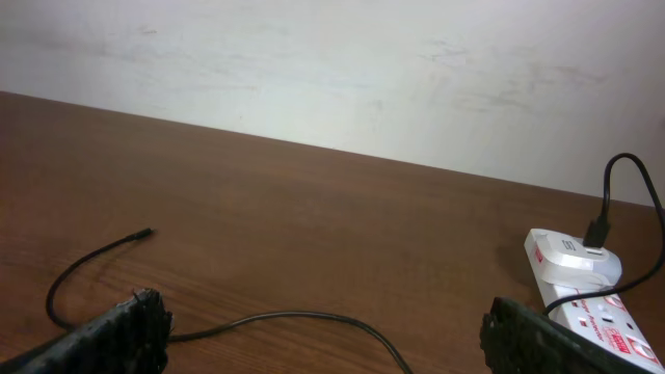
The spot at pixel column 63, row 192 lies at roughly 44 cm from the camera.
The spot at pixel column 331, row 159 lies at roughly 61 cm from the camera.
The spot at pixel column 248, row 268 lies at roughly 35 cm from the camera.
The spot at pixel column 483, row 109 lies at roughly 55 cm from the camera.
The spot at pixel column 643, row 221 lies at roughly 50 cm from the camera.
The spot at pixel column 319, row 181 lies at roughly 53 cm from the camera.
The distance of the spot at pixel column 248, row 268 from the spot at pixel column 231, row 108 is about 41 cm.
